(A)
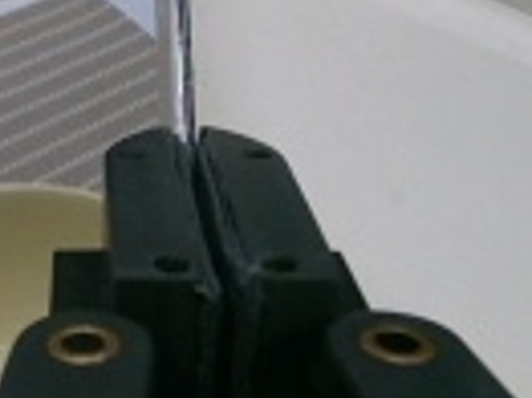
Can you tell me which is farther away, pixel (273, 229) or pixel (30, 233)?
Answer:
pixel (30, 233)
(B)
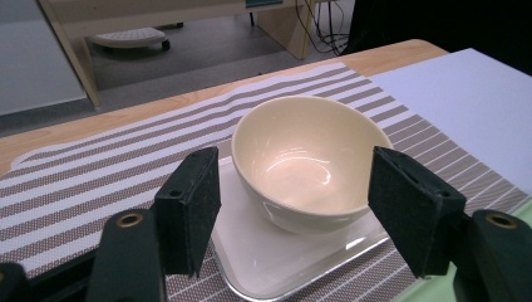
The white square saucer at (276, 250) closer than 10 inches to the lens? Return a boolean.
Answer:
True
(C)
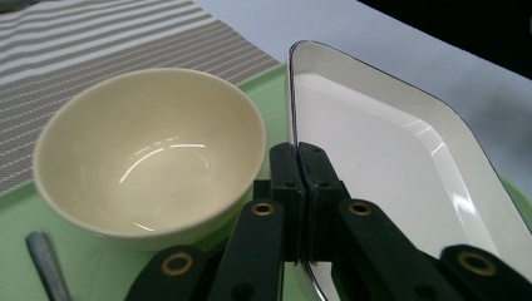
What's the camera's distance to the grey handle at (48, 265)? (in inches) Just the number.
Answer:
6.3
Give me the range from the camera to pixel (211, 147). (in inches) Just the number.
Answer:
8.4
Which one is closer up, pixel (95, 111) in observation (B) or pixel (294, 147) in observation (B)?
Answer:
pixel (294, 147) in observation (B)
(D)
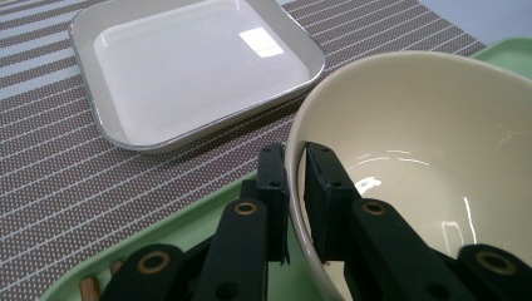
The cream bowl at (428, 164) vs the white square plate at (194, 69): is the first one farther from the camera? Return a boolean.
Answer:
False
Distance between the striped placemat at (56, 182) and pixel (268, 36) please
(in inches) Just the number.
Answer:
7.0
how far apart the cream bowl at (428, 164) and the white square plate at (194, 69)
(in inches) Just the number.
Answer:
6.4
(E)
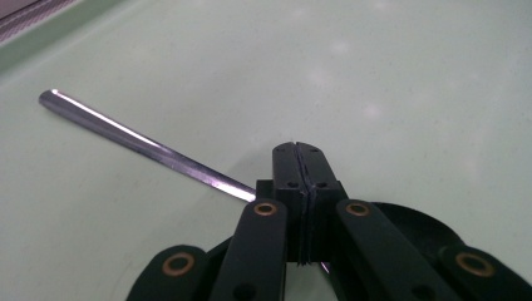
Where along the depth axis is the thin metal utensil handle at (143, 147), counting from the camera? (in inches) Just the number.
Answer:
4.7
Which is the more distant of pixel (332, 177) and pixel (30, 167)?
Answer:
pixel (30, 167)
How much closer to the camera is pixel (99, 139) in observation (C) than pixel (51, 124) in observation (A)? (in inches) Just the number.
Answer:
7.3
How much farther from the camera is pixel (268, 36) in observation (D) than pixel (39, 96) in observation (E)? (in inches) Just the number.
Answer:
3.6
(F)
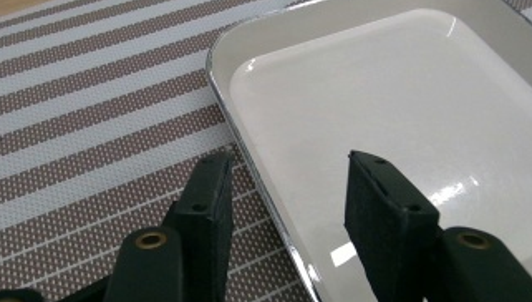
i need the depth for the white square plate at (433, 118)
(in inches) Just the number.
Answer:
6.3
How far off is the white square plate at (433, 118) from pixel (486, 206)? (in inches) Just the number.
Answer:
1.7
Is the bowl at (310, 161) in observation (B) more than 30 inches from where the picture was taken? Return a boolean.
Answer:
False
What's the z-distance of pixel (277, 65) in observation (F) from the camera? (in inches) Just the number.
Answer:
6.8
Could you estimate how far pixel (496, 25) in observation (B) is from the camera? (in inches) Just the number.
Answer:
36.4
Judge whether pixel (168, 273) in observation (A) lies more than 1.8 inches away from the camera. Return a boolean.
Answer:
True
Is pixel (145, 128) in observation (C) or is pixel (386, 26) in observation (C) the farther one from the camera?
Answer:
pixel (386, 26) in observation (C)
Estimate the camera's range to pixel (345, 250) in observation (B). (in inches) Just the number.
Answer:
8.4
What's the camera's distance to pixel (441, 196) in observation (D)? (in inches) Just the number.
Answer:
5.2
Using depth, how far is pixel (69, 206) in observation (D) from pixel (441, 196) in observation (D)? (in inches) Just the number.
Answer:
7.5
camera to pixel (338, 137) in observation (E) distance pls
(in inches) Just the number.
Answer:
4.8
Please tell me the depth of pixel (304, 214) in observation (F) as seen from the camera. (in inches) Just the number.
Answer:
5.3
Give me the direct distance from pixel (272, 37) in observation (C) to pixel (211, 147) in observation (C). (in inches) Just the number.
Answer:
8.7
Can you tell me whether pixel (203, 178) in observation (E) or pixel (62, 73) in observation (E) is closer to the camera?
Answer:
pixel (203, 178) in observation (E)
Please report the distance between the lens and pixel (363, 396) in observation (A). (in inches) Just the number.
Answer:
2.7
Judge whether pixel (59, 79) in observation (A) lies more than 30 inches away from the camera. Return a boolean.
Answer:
False
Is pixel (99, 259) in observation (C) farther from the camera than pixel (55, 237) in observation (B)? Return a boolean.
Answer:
False
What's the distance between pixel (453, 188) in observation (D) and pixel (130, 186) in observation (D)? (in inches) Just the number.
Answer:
6.5
